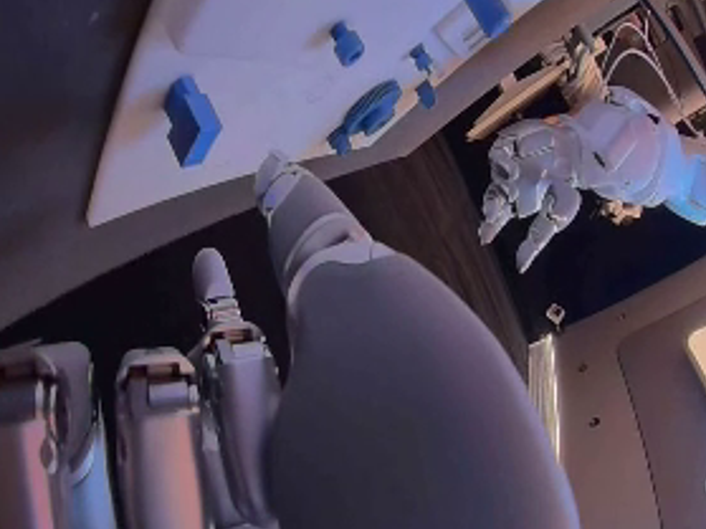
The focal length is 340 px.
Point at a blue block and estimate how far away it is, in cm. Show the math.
Position in the image: (196, 125)
Edge pixels: (172, 88), (206, 156)
Apparent size = √((206 - 172)² + (156 - 88)²) = 76 px
Real size ≈ 2.9 cm
Distance from the camera = focal length × real size / apparent size = 340 × 2.9 / 76 = 13.0 cm
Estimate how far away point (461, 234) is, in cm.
198.6
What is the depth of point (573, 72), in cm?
108.8
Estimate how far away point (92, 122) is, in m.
0.12
